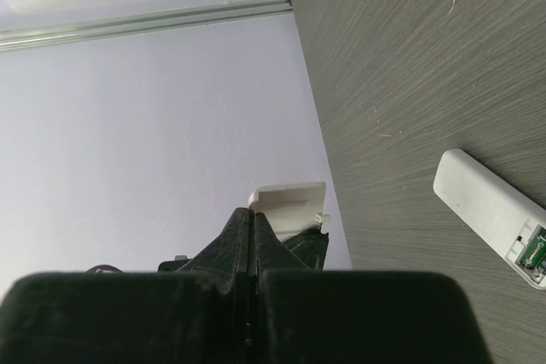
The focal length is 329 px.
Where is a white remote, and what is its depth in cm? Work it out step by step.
Pixel: (498, 217)
Endpoints: (486, 243), (522, 193)
Apparent span = √((522 - 486)² + (243 - 193)²) = 62 px
Real span ≈ 5.2 cm
Distance from the camera = focal length · real span / apparent span = 329 · 5.2 / 62 = 27.6 cm
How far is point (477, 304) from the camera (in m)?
0.34
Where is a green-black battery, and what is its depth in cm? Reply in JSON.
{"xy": [540, 250], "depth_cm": 24.0}
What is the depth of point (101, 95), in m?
0.76
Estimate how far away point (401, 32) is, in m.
0.37
